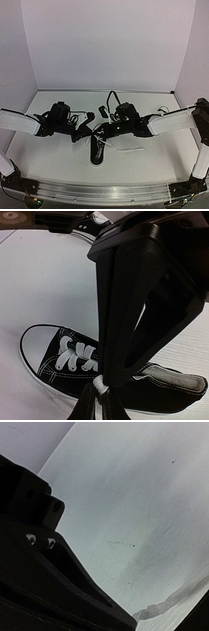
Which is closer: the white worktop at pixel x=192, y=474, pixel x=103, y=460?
the white worktop at pixel x=192, y=474
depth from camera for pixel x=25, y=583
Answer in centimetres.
around 8.9 cm
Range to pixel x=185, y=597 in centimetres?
around 19.5 cm
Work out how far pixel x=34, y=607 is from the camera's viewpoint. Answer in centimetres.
around 9.1 cm
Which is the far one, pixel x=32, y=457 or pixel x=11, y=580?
pixel x=32, y=457
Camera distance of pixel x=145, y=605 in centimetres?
around 22.2 cm
